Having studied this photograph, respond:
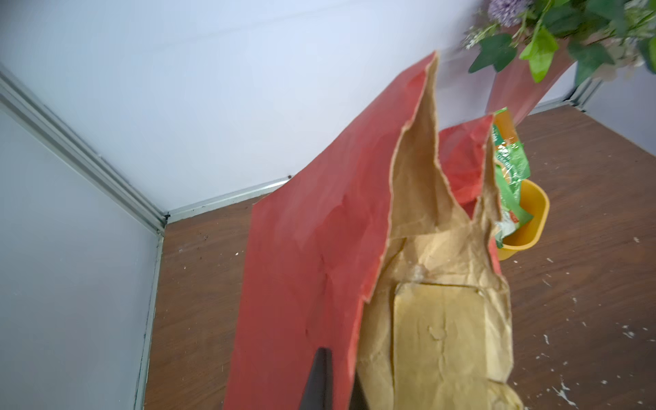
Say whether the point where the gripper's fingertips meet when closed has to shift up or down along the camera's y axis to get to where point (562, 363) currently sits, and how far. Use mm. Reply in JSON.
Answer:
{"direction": "down", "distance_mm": 146}

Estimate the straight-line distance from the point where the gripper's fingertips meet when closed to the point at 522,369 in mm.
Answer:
389

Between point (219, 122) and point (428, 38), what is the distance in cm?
43.3

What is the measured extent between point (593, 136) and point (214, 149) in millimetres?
859

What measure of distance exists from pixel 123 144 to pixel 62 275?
22.7 cm

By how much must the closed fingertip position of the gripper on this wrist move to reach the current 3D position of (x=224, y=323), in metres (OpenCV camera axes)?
(-0.181, 0.130, 0.307)

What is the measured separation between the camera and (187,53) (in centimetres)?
35.0

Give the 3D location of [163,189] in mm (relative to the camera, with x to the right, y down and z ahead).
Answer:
(-368, -51, 514)

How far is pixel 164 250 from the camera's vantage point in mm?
502

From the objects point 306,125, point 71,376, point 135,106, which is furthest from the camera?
point 306,125

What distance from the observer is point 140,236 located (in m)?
0.456

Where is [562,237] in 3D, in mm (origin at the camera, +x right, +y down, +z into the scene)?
(426, 40, 414)

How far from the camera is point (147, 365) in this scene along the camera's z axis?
1.259 feet

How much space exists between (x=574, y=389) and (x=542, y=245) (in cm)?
20.5

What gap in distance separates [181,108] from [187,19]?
0.135 metres

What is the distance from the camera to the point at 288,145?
53.4 centimetres

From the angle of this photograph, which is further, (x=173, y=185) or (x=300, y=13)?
(x=173, y=185)

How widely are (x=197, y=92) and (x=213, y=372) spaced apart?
0.436 metres

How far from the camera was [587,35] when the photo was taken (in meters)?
0.305

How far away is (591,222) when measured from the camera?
1.387 ft

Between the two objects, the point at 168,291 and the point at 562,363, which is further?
the point at 168,291

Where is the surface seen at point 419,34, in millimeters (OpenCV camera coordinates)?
(173, -316, 432)

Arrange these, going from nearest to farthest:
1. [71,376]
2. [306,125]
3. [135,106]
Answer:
1. [71,376]
2. [135,106]
3. [306,125]

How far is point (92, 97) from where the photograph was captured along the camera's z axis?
355 mm

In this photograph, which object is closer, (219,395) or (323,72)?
(219,395)

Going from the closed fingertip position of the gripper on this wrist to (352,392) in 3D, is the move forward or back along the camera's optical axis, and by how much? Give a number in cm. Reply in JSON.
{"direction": "back", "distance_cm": 2.8}

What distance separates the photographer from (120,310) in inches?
15.17
